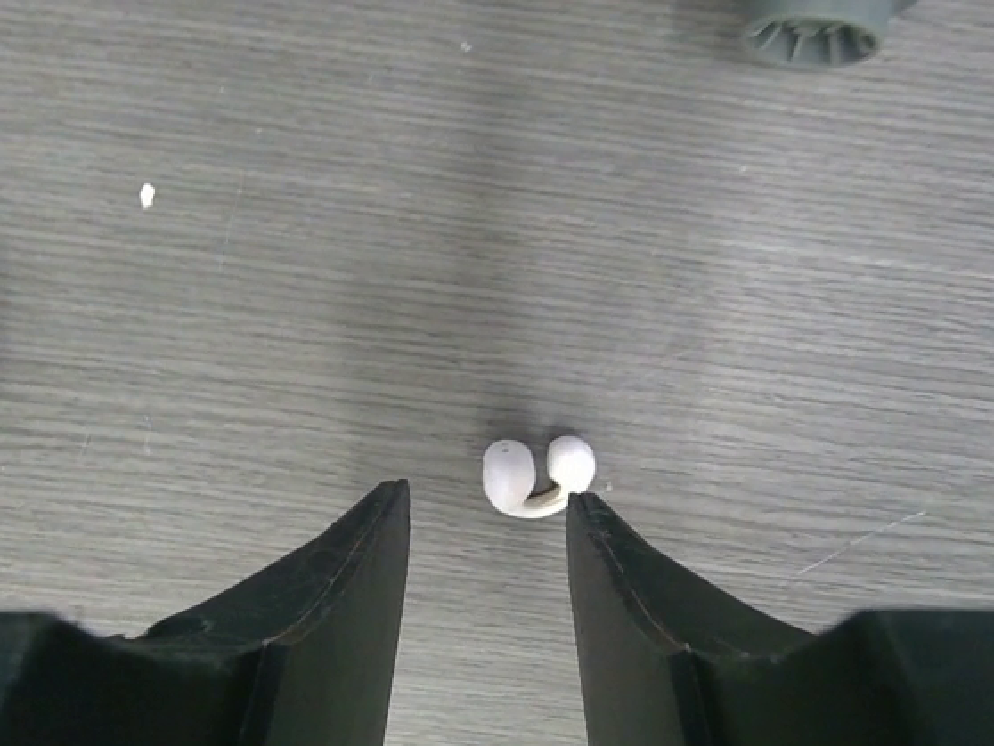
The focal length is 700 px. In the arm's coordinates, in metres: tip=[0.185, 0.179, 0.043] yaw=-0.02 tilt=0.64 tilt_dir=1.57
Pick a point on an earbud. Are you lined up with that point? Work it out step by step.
Earbud: pixel (508, 463)
Spot straight below the gripper: (488, 474)
Error right in the image: about 0.005 m
Error up in the image: about 0.003 m
Image right, in the arm's axes = (cos(yaw), sin(yaw)) = (cos(-0.02), sin(-0.02)) = (1.000, -0.020)
Image up, in the arm's axes = (-sin(yaw), cos(yaw)) = (0.020, 1.000)
Move = error right * image right + error up * image up = 0.005 * (1.000, -0.020) + 0.003 * (0.020, 1.000) = (0.005, 0.003) m
New position = tip + move = (0.185, 0.179) + (0.005, 0.003) = (0.190, 0.182) m
Distance to move = sqrt(0.005^2 + 0.003^2) = 0.006 m
Lined up (within 0.02 m)? 0.006 < 0.02, so yes
